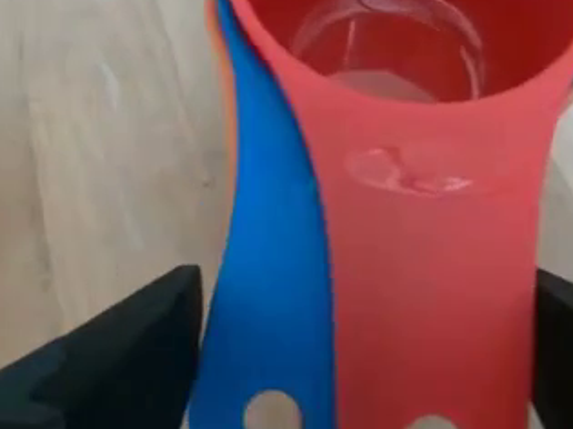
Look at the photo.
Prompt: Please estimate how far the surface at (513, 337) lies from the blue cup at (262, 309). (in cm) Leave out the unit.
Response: 4.0

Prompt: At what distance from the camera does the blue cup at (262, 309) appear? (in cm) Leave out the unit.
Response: 9.9

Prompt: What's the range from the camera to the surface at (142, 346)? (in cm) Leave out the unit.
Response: 7.7

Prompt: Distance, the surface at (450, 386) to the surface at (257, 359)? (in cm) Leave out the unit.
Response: 3.1

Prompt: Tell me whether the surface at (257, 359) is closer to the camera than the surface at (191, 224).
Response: Yep.

